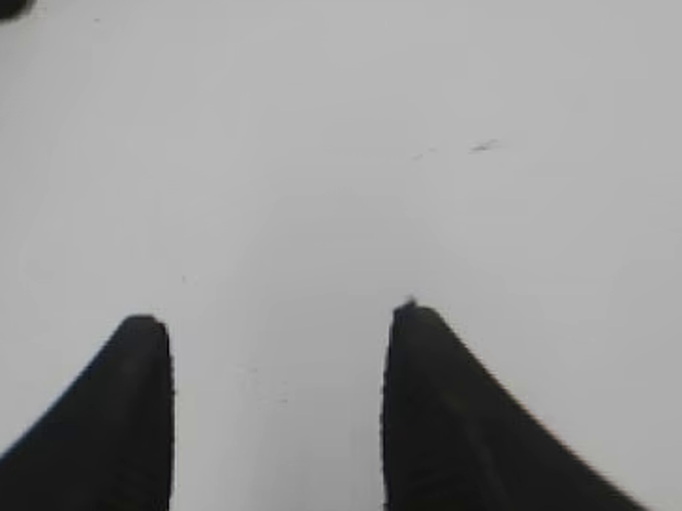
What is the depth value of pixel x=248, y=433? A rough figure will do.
Approximately 13 inches.
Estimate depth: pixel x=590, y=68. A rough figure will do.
It's 17 inches away.
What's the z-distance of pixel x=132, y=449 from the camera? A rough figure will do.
About 4 inches.
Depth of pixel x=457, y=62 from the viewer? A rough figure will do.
17 inches from the camera.
